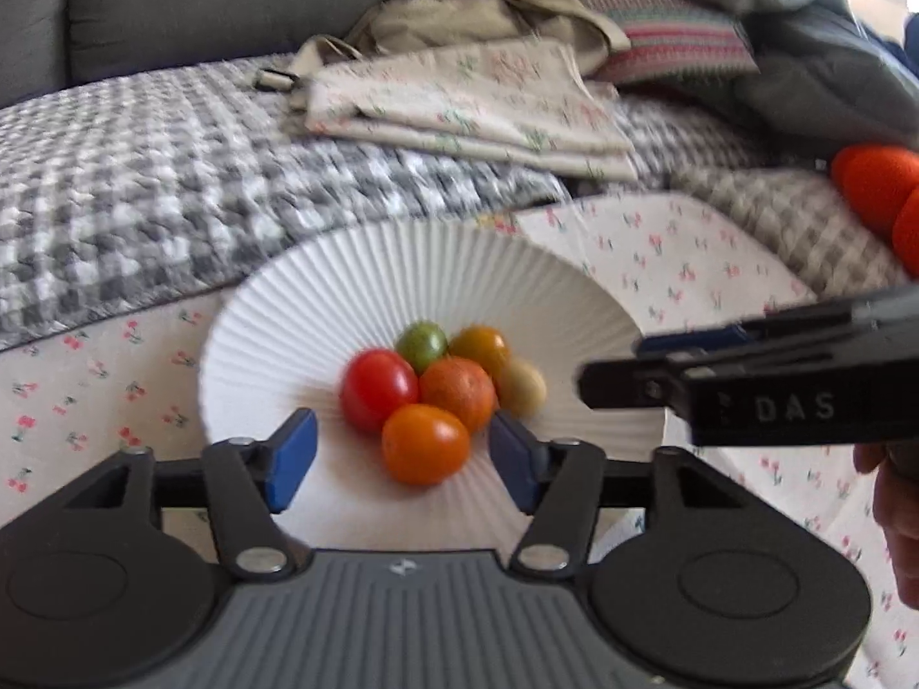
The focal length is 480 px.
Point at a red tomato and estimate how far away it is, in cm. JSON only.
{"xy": [381, 383], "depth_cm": 20.5}
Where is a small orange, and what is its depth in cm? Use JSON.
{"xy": [478, 342], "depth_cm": 23.5}
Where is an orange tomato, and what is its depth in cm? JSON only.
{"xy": [424, 441], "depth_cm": 18.2}
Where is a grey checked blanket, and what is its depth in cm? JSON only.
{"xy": [70, 208], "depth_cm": 27.1}
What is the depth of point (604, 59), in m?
0.511
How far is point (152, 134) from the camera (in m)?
0.352
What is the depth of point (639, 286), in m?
0.321
